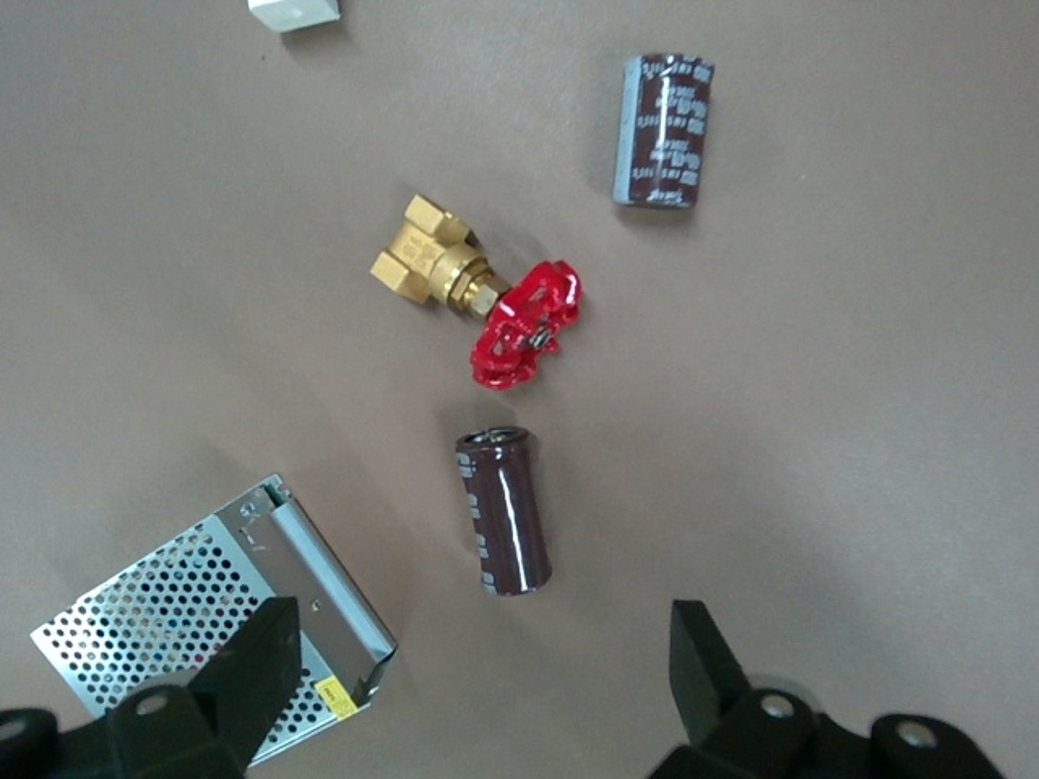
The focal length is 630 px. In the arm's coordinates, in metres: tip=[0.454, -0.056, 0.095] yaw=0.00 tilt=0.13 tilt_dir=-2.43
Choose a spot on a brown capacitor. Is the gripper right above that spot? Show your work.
Brown capacitor: pixel (504, 510)
Where the gripper would land: (517, 525)
Offset right in the image ~ -0.004 m
Offset up in the image ~ 0.006 m
Image right, in the arm's axes = (cos(yaw), sin(yaw)) = (cos(0.00), sin(0.00)) = (1.000, 0.000)
Image up, in the arm's axes = (-sin(yaw), cos(yaw)) = (0.000, 1.000)
Move = offset right * image right + offset up * image up = -0.004 * (1.000, 0.000) + 0.006 * (0.000, 1.000) = (-0.004, 0.006) m
New position = tip + move = (0.454, -0.056) + (-0.004, 0.006) = (0.450, -0.050) m
Distance to move = sqrt((-0.004)**2 + 0.006**2) = 0.007 m
Lined up (within 0.02 m)? 0.007 < 0.02, so yes
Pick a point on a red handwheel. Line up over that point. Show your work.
Red handwheel: pixel (526, 323)
Where the gripper would land: (517, 525)
Offset right in the image ~ 0.007 m
Offset up in the image ~ 0.077 m
Image right, in the arm's axes = (cos(yaw), sin(yaw)) = (cos(0.00), sin(0.00)) = (1.000, 0.000)
Image up, in the arm's axes = (-sin(yaw), cos(yaw)) = (0.000, 1.000)
Move = offset right * image right + offset up * image up = 0.007 * (1.000, 0.000) + 0.077 * (0.000, 1.000) = (0.007, 0.077) m
New position = tip + move = (0.454, -0.056) + (0.007, 0.077) = (0.461, 0.021) m
Distance to move = sqrt(0.007**2 + 0.077**2) = 0.077 m
Lined up to begin with (within 0.02 m)? 0.077 >= 0.02, so no
